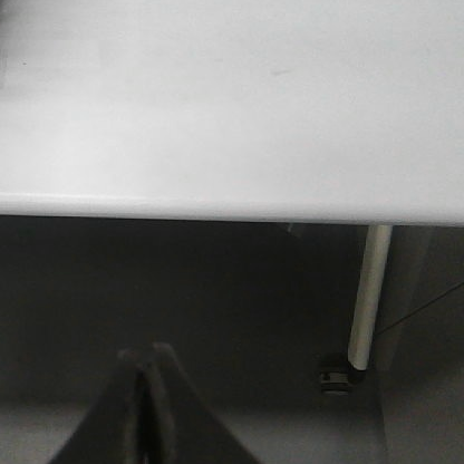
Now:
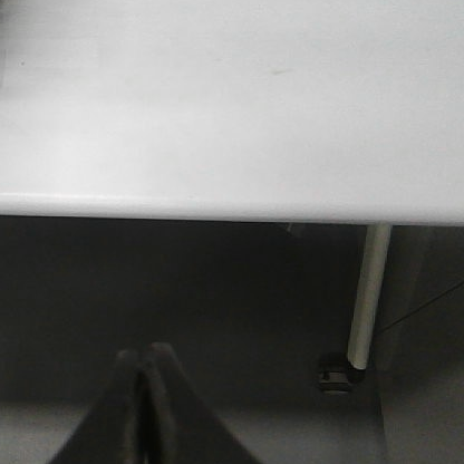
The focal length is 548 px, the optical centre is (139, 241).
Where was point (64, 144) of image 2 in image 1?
[65, 144]
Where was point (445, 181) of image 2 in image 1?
[446, 181]
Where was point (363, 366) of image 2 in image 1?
[363, 366]
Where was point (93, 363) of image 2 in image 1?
[93, 363]
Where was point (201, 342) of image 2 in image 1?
[201, 343]
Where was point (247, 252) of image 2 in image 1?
[247, 253]
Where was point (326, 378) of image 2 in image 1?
[326, 379]
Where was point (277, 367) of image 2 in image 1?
[277, 367]
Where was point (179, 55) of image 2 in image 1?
[180, 55]
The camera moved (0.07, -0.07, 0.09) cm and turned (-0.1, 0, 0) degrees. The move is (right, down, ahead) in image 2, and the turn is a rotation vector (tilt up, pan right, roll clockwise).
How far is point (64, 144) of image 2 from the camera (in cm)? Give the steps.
In image 1: (65, 144)
Lens distortion: small
Without the rotation = (65, 144) rotated by (0.1, 0, 0) degrees = (65, 143)
Disparity in x = 65 − 64 = 1 px, too small to triangulate
Estimated depth ≈ 41.6 cm
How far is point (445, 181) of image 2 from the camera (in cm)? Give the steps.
In image 1: (446, 181)
Lens distortion: small
Without the rotation = (446, 181) rotated by (0.1, 0, 0) degrees = (446, 180)
Disparity in x = 446 − 445 = 1 px, too small to triangulate
Estimated depth ≈ 40.7 cm
